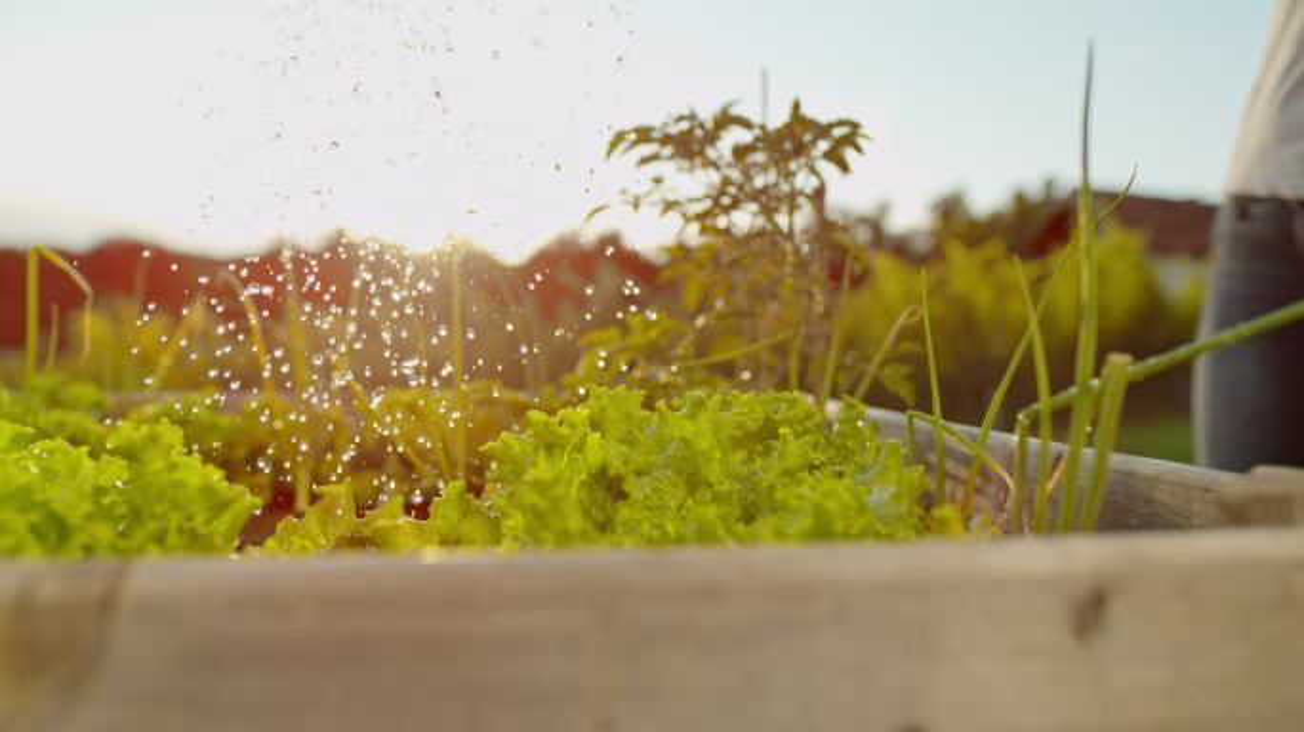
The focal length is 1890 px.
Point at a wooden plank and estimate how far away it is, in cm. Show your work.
Position in the image: (1125, 481)
Endpoints: (870, 416), (1255, 511)
Span in the image = sqrt((1255 - 870)^2 + (511 - 416)^2) = 397 px
Physical span: about 32.0 cm
Depth = focal length * physical span / span in the image = 1890 * 32.0 / 397 = 152.3 cm
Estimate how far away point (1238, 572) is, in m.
1.093
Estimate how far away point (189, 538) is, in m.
1.375
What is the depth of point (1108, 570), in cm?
107.2
